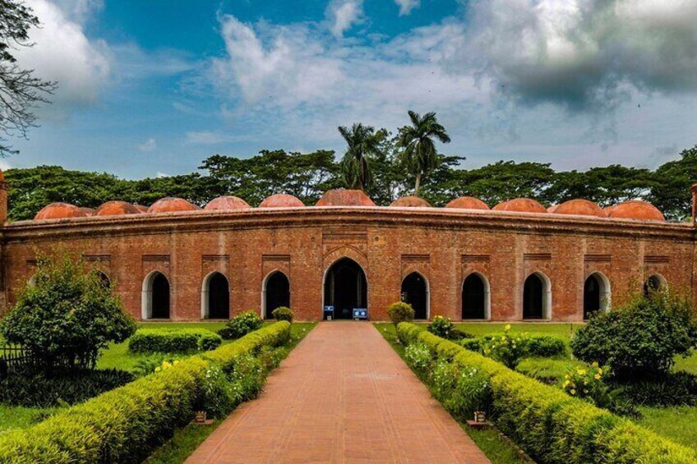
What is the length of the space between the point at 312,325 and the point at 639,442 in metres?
17.1

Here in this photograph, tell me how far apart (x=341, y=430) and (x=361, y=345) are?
8.35 metres

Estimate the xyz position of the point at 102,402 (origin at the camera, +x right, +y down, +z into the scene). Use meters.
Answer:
(-2.22, 1.54, 5.20)

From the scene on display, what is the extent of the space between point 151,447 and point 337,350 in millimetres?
8349

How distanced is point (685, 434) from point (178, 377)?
5961 millimetres

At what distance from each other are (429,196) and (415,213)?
20.3 metres

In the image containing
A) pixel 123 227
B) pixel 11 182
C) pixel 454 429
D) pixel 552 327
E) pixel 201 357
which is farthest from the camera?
pixel 11 182

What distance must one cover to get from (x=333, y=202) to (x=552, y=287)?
9991mm

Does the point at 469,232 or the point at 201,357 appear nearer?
the point at 201,357

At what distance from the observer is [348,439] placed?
6.44 metres

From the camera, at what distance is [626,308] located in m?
9.30

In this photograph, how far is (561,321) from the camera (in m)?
23.4

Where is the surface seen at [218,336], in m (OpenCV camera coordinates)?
(-3.21, 2.57, 14.19)

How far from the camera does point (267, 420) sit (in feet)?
23.9

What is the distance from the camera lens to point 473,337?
14539 millimetres

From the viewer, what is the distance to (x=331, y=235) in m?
22.7

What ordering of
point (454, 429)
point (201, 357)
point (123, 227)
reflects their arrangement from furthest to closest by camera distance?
point (123, 227), point (201, 357), point (454, 429)

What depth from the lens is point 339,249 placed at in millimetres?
22656

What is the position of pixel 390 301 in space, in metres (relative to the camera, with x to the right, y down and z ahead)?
(1.61, 2.72, 22.42)

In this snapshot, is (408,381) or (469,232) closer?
(408,381)

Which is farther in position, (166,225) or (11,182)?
(11,182)

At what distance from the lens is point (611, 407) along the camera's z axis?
7.34 meters

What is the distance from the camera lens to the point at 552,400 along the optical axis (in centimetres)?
548
